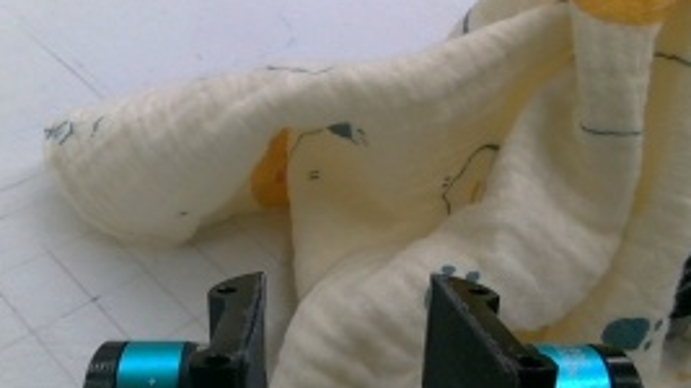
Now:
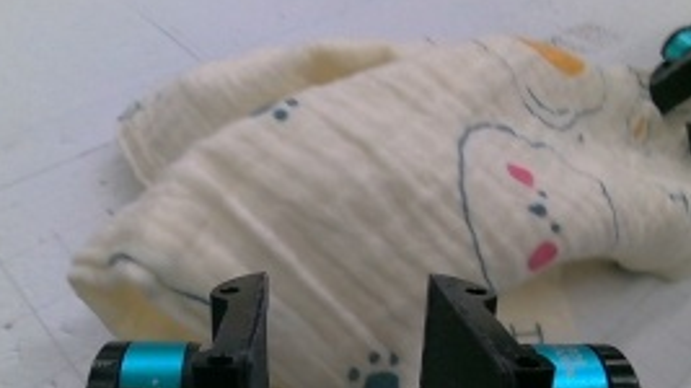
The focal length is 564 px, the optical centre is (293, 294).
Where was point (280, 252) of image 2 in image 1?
hidden
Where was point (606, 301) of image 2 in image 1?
hidden
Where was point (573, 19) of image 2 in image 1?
hidden
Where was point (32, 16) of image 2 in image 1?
out of view
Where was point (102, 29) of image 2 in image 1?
out of view
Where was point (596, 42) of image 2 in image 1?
hidden
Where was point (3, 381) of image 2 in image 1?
out of view
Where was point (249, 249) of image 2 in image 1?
hidden
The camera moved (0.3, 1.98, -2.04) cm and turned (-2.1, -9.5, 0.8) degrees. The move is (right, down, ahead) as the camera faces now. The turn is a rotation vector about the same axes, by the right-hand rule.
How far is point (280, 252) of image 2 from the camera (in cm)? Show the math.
In image 1: hidden, so can't triangulate
Estimated depth ≈ 13.7 cm
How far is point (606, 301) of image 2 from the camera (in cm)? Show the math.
In image 1: hidden, so can't triangulate
Estimated depth ≈ 19.2 cm
